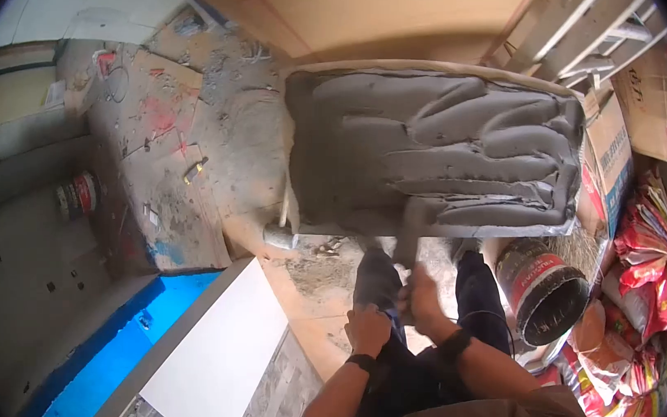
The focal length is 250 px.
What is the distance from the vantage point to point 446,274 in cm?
91.9

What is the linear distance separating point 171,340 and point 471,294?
884mm

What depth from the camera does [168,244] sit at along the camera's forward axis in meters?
1.129

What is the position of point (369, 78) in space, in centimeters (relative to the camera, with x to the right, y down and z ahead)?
(7.3, -26.4, 46.3)

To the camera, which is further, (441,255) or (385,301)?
(441,255)

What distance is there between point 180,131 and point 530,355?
1950 millimetres

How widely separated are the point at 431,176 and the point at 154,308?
5.722 ft

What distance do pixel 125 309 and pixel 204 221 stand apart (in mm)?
653

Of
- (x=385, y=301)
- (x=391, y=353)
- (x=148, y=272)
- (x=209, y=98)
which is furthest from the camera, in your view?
(x=148, y=272)

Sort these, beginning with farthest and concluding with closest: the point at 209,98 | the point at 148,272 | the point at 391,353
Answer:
the point at 148,272
the point at 209,98
the point at 391,353

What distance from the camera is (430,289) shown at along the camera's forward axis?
41.1 centimetres

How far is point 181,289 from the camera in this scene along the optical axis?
3.947ft

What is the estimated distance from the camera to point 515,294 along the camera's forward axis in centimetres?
65.8

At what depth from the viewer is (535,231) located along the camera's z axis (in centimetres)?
53.3

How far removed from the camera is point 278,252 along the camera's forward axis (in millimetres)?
1028

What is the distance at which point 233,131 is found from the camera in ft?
2.974

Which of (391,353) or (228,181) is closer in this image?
(391,353)

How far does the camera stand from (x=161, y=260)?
1171 mm

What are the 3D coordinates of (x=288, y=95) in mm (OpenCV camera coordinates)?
(-96, -243, 498)

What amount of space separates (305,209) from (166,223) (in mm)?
949

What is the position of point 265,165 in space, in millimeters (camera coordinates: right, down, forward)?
(-258, -164, 933)

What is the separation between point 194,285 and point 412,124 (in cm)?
129.6
